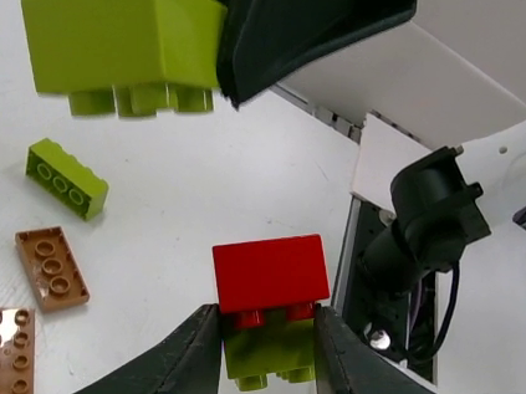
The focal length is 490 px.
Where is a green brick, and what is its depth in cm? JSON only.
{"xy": [52, 168], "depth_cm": 37.8}
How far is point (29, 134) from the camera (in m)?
0.41
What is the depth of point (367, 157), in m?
0.65
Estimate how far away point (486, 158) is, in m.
0.39
